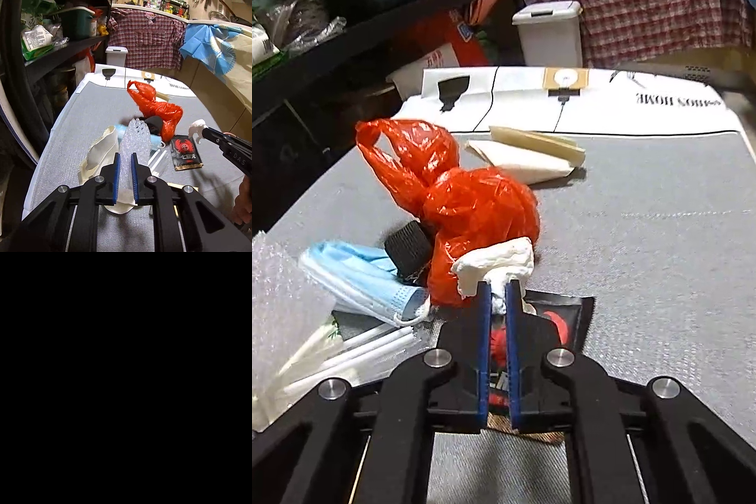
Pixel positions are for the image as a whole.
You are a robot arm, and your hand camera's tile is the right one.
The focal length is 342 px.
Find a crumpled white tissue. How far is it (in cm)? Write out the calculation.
Location: (492, 266)
Endpoints: (457, 290), (533, 269)
Apparent size = √((533 - 457)² + (290 - 269)²) = 79 px
True size ≈ 3.3 cm
Depth = focal length × true size / apparent size = 342 × 3.3 / 79 = 14.3 cm
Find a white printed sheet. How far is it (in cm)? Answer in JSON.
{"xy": [609, 101], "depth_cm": 37.3}
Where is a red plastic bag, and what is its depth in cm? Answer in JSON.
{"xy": [479, 207], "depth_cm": 19.0}
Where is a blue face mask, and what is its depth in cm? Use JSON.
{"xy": [359, 273], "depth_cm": 20.5}
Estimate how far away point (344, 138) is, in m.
0.578
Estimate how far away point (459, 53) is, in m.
0.822
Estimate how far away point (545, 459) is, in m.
0.130
